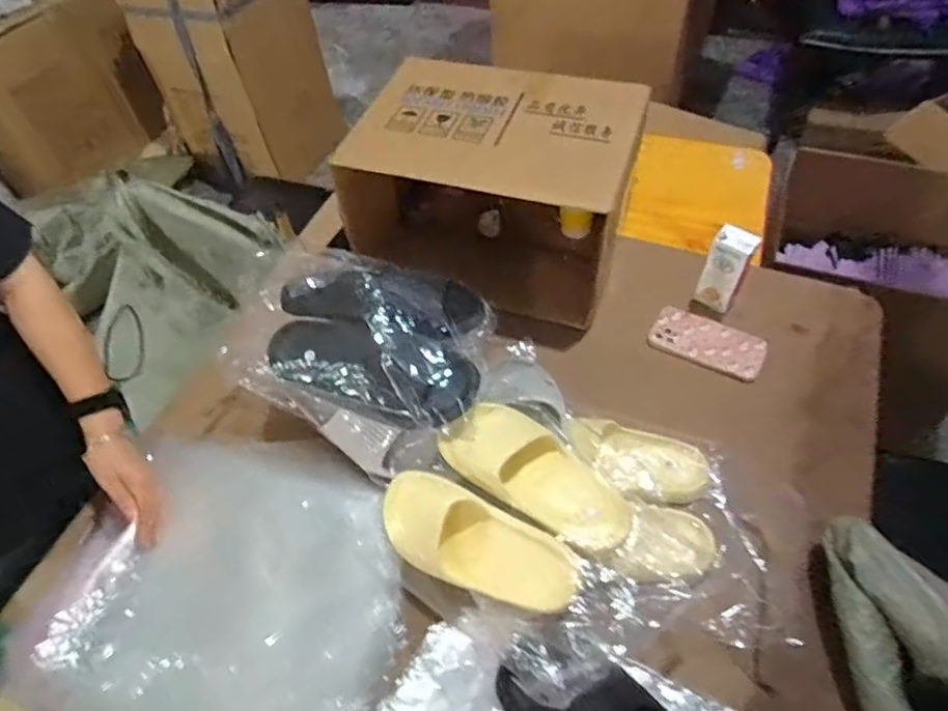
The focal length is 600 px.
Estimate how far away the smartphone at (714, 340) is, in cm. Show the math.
Edge pixels: (653, 322), (763, 364)
Real size parallel to the image plane ≈ 17.6 cm
Size in the image = √((763 - 653)² + (364 - 322)²) = 118 px
Depth = focal length · real size / size in the image = 600 · 17.6 / 118 = 89.5 cm
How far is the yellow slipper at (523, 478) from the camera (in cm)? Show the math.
Edge pixels: (454, 421), (631, 531)
Real size parallel to the image plane ≈ 23.8 cm
Size in the image = √((631 - 454)² + (531 - 421)²) = 208 px
Depth = focal length · real size / size in the image = 600 · 23.8 / 208 = 68.7 cm
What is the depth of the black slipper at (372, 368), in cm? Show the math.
Edge pixels: (271, 338), (473, 401)
Real size parallel to the image plane ≈ 25.8 cm
Size in the image = √((473 - 271)² + (401 - 338)²) = 212 px
Depth = focal length · real size / size in the image = 600 · 25.8 / 212 = 73.0 cm
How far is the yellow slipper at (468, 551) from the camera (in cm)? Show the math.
Edge pixels: (383, 499), (576, 596)
Real size parallel to the image plane ≈ 24.7 cm
Size in the image = √((576 - 383)² + (596 - 499)²) = 216 px
Depth = focal length · real size / size in the image = 600 · 24.7 / 216 = 68.6 cm
